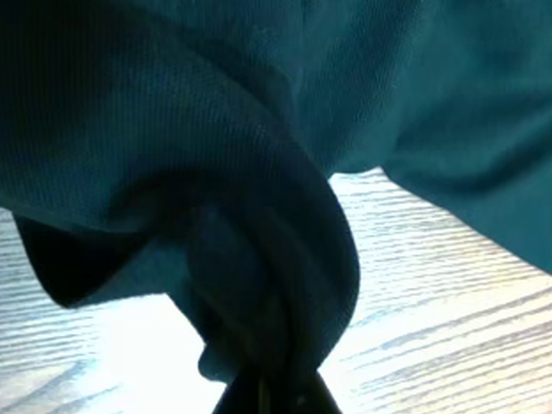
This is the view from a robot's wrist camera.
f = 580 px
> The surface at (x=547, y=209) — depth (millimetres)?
I'd estimate 231 millimetres.
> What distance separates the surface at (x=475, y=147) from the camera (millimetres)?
The depth is 204 millimetres.
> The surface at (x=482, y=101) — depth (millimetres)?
Roughly 196 millimetres from the viewpoint.
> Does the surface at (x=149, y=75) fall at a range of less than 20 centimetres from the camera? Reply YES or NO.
YES
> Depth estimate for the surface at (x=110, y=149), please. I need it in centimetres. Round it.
About 14 centimetres from the camera.
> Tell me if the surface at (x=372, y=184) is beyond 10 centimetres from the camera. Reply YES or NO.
YES
